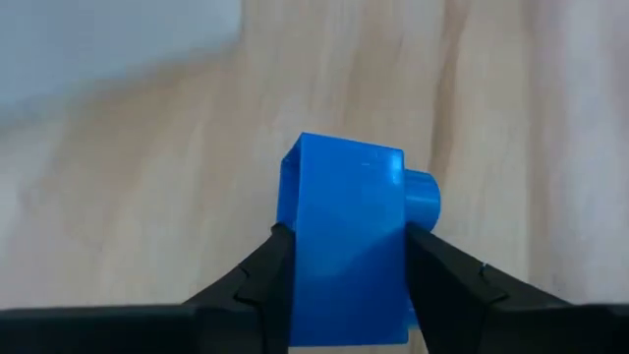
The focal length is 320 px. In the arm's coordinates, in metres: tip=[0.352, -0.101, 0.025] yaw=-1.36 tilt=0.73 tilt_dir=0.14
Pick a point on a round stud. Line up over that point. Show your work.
Round stud: pixel (425, 198)
Where the gripper would land: (346, 235)
Gap right in the picture ≈ 0.028 m
Gap up in the picture ≈ 0.013 m
Picture right, in the arm's axes = (cos(yaw), sin(yaw)) = (cos(-1.36), sin(-1.36)) = (0.209, -0.978)
Picture up, in the arm's axes = (-sin(yaw), cos(yaw)) = (0.978, 0.209)
Move = gap right × picture right + gap up × picture up = 0.028 × (0.209, -0.978) + 0.013 × (0.978, 0.209) = (0.019, -0.025) m
Target = tip + move = (0.352, -0.101) + (0.019, -0.025) = (0.371, -0.126) m
Distance to move = √(0.019² + (-0.025)²) = 0.031 m
Lined up before the move (within 0.02 m)? 0.031 ≥ 0.02, so no
